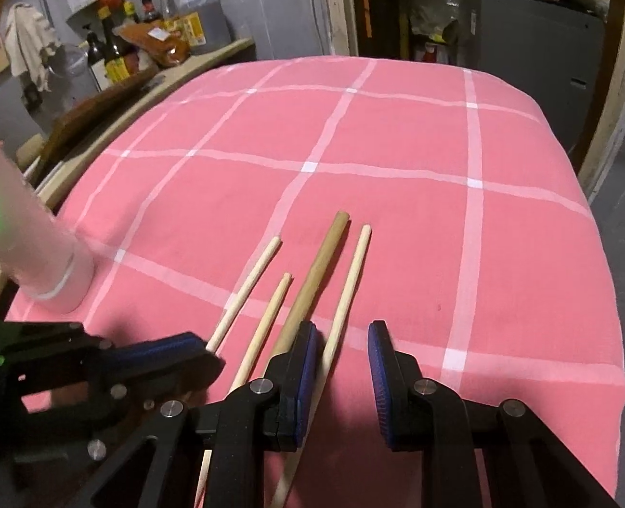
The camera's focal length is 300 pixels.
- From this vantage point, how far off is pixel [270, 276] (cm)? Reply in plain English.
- From the viewpoint of this photo, pixel [270, 276] is 14.7 cm away.
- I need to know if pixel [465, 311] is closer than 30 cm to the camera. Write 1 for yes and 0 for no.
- 1
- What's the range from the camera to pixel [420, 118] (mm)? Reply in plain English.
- The estimated depth of pixel [420, 118] from the camera is 200 mm.
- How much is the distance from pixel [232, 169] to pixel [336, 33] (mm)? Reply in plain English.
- Measured in 3D, the distance from pixel [232, 169] to pixel [336, 33] is 587 mm.
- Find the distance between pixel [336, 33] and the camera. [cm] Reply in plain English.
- Pixel [336, 33] sits 55.4 cm from the camera.
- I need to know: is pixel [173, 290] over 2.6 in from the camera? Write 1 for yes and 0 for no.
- 1
